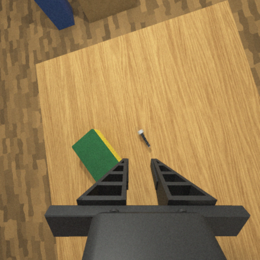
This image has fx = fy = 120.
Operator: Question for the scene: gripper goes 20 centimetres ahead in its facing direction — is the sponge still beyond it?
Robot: No
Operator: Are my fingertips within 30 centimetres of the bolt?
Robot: Yes
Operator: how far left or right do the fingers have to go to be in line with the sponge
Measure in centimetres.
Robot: Left: 8.4 centimetres
